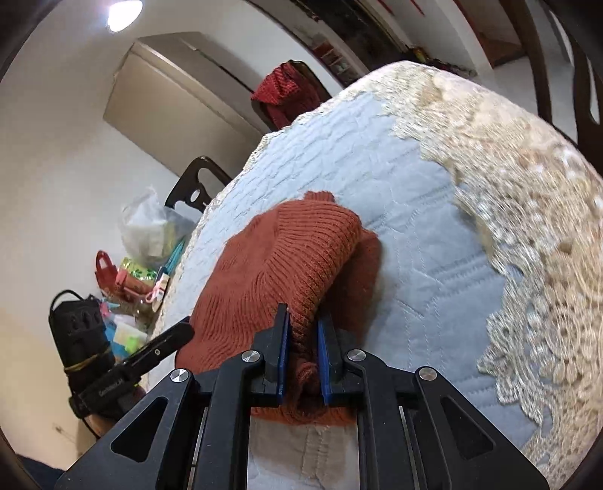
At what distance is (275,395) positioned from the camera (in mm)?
64

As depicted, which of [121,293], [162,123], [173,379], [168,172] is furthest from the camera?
[168,172]

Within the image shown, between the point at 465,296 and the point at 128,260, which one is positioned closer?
the point at 465,296

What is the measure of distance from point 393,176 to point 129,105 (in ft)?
5.086

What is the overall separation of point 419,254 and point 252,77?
2.052 m

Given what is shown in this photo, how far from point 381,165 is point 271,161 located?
32.5cm

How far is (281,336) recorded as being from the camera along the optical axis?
8.8cm

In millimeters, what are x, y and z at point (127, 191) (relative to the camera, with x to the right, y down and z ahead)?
(-967, -349, 1013)

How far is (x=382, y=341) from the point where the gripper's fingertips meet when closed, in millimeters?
48

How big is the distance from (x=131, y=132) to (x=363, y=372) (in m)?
1.671

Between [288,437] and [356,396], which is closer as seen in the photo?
[356,396]

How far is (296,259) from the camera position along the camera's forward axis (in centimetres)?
12.9

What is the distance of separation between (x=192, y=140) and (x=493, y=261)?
1.415 m

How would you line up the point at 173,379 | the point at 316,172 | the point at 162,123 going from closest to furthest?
the point at 173,379, the point at 316,172, the point at 162,123

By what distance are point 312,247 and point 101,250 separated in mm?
1114

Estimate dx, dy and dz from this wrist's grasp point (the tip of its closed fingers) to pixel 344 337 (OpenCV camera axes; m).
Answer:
(0.017, -0.003, -0.041)

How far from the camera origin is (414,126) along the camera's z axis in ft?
0.625

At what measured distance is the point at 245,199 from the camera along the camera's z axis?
0.458 metres

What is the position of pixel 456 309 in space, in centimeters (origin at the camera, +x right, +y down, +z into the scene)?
(7.8, 2.8, 9.3)

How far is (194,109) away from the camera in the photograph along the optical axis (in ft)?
3.194

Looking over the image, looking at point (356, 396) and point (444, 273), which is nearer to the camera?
point (356, 396)

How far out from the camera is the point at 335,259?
115 millimetres

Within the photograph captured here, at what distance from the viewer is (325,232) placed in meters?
0.128

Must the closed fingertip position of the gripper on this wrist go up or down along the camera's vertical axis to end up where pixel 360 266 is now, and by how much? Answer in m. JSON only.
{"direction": "up", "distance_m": 0.029}

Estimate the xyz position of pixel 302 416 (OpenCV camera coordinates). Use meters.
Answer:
(0.001, 0.073, 0.085)

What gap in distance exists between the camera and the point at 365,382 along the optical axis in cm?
6.3

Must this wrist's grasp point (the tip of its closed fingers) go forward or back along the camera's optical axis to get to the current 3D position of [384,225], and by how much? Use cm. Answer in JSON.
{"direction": "forward", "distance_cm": 3.0}
